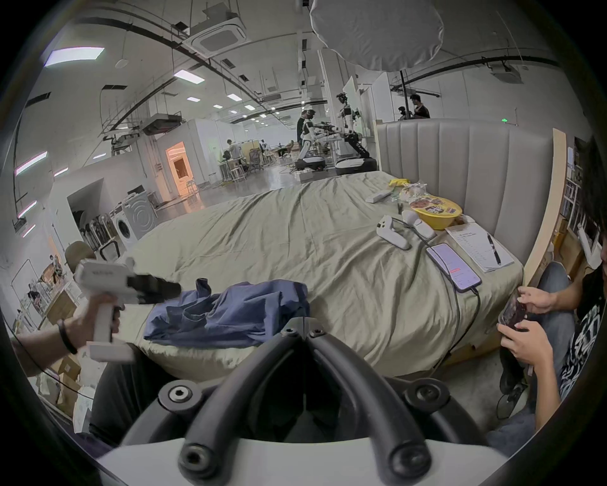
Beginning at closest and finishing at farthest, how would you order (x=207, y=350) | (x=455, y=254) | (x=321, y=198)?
(x=207, y=350), (x=455, y=254), (x=321, y=198)

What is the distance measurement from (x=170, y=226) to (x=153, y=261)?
565mm

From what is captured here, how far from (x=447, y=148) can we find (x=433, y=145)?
0.08 metres

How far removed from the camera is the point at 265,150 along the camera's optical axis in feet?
20.43

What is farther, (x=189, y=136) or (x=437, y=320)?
(x=189, y=136)

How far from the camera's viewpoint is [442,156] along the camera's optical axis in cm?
51.6

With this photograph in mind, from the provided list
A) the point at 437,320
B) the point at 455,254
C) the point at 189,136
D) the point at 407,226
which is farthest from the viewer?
the point at 189,136

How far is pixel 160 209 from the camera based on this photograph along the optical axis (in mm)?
5225

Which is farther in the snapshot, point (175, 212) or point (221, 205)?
point (175, 212)

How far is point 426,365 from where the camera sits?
0.25 meters

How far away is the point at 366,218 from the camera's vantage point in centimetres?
60.9

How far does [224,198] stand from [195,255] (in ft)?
12.60

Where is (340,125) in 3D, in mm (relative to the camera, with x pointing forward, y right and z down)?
(2504, 601, -1932)

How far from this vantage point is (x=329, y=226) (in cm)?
60.1

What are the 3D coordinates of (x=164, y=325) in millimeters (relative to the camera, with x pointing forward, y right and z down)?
(293, -311, 183)

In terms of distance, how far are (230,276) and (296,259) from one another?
0.615 ft

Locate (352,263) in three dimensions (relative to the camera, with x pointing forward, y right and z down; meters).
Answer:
(0.425, 0.119, 0.050)

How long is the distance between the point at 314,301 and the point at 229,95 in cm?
829.1

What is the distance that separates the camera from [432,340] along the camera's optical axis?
24.1 cm

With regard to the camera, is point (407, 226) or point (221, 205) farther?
point (221, 205)

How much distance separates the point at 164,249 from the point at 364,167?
2.83 meters

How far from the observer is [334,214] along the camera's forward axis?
67.9 centimetres

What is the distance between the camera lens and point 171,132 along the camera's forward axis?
5.04m
